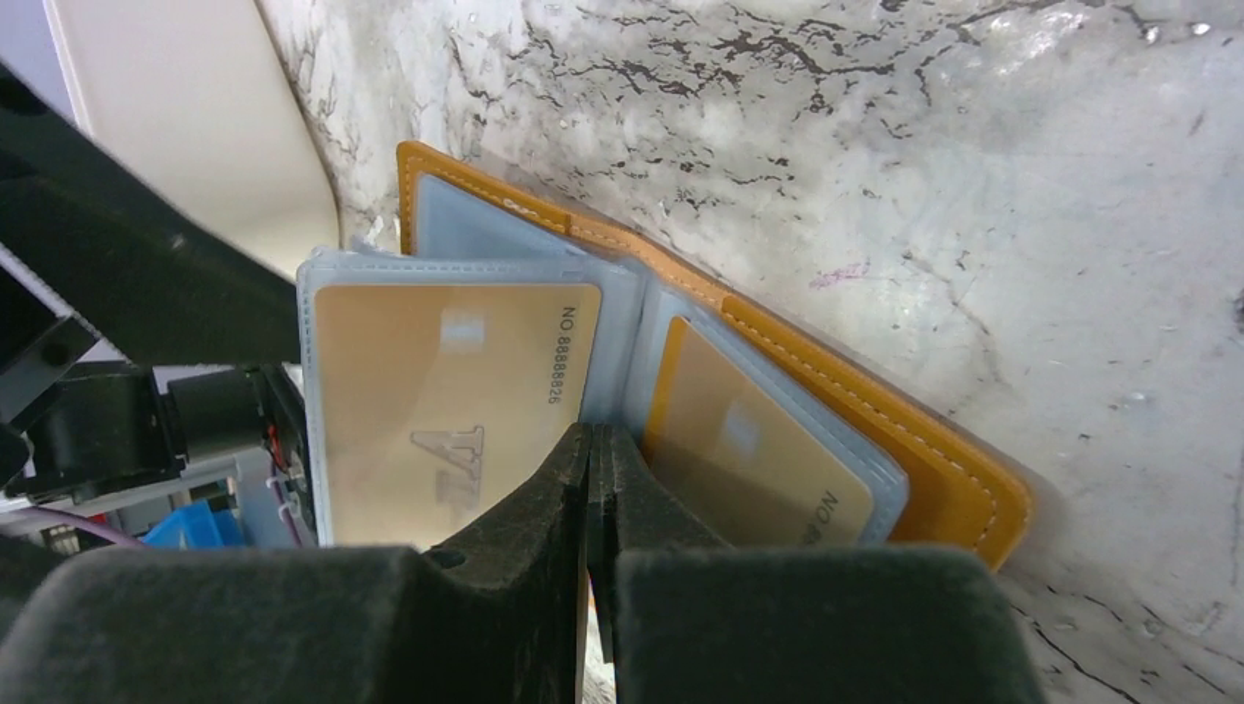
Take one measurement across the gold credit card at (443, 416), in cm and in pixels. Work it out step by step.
True size: about 5.0 cm
Endpoints: (324, 416), (577, 416)
Size in the image = 577 - 324 = 253 px
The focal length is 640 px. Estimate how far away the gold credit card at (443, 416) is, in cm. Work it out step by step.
Distance from the camera = focal length * true size / size in the image = 640 * 5.0 / 253 = 12.6 cm
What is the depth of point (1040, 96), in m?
0.076
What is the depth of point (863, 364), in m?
0.101
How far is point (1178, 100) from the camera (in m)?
0.066
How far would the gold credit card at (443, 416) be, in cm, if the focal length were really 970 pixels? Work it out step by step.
Distance from the camera = focal length * true size / size in the image = 970 * 5.0 / 253 = 19.2 cm
